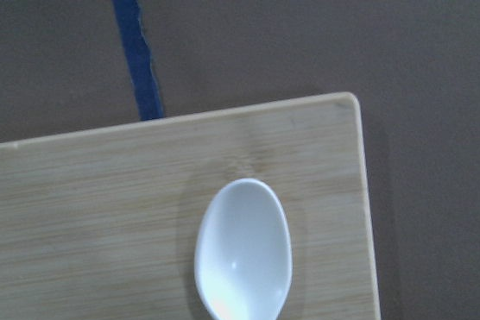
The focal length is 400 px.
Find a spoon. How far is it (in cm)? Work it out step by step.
Pixel: (243, 259)
Opposite edges: (200, 296), (286, 296)
Size in pixels = 286 − 200 = 86 px
Physical size ≈ 3.4 cm
Depth = focal length × physical size / size in pixels = 400 × 3.4 / 86 = 15.8 cm
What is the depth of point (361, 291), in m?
0.181
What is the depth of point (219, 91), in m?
0.200
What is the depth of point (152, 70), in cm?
19.7
